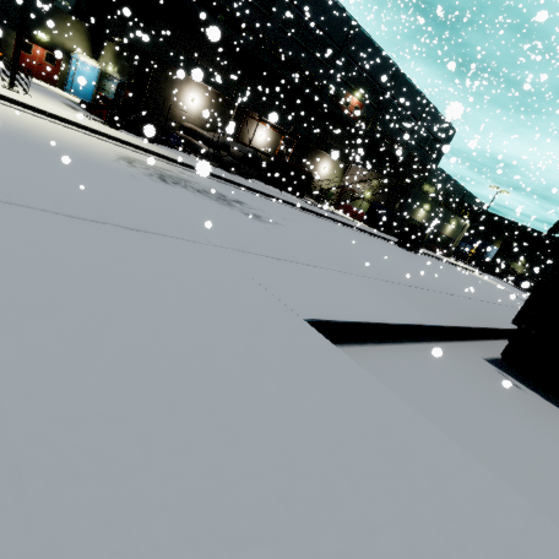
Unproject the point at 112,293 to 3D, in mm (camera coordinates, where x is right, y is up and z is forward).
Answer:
(-1633, -147, 3824)

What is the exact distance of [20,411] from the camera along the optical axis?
2.12 metres

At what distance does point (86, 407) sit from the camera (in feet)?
7.70

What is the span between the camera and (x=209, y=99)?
30117 mm

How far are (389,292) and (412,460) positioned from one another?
7.39 m

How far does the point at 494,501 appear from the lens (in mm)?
3258

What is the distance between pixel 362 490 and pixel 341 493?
20 cm

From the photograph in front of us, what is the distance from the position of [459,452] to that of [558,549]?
101 cm

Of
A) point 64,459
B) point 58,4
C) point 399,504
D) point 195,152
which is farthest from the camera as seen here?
point 58,4

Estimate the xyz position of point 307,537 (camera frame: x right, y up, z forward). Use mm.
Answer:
(155, -1458, 2133)

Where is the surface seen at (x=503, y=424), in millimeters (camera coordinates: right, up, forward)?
(3726, -2434, 6410)

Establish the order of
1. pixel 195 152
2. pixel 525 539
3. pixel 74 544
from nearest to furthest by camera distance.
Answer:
1. pixel 74 544
2. pixel 525 539
3. pixel 195 152

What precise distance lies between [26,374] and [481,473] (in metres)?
3.90

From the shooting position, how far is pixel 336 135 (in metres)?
39.9

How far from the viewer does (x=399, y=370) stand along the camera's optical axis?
21.8 feet

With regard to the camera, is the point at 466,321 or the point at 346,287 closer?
the point at 346,287

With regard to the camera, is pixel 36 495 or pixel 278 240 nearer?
pixel 36 495

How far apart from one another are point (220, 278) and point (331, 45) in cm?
3579

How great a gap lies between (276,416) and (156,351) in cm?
113

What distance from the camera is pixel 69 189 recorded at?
7.55 meters

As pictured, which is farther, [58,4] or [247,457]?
[58,4]

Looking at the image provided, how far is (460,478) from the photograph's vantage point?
3.39 m

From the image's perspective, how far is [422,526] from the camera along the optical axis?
2.62 m
